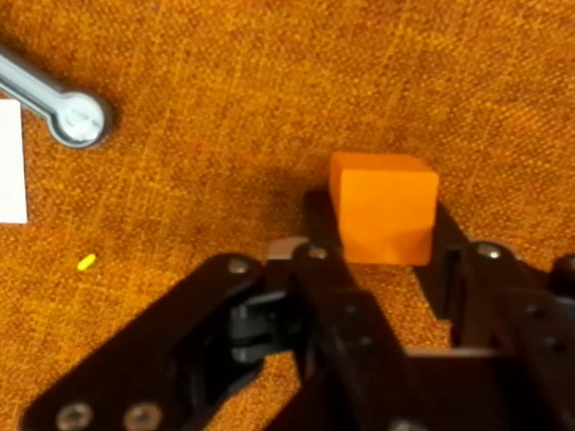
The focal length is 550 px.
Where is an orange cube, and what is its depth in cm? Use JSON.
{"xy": [383, 184], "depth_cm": 14.3}
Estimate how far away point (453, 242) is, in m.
0.138
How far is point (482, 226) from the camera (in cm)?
17.0
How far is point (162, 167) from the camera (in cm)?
16.6
